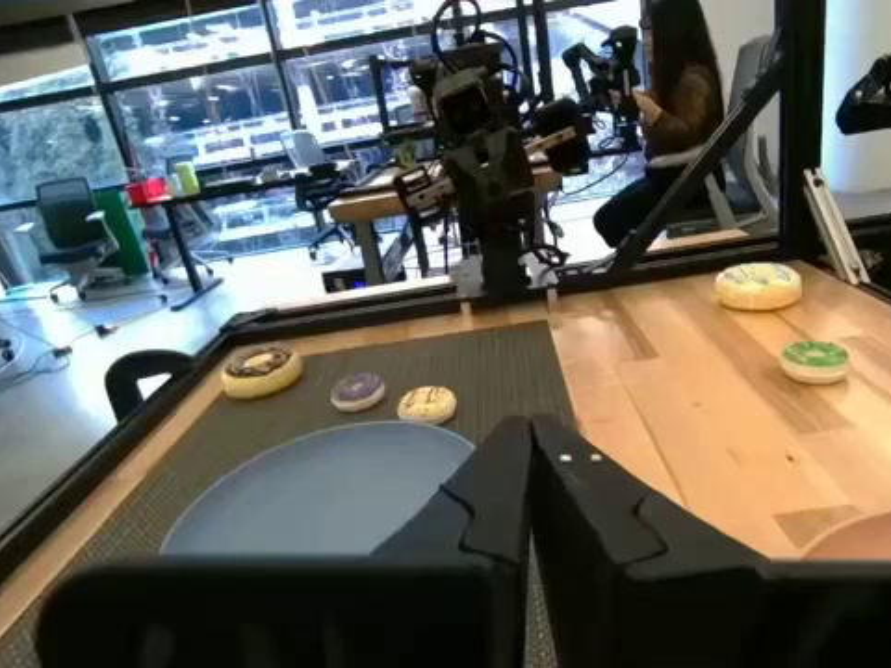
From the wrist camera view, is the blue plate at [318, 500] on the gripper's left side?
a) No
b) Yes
b
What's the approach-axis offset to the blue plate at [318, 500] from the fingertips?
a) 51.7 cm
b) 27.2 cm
b
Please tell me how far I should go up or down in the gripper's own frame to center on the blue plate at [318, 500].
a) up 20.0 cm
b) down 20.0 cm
b
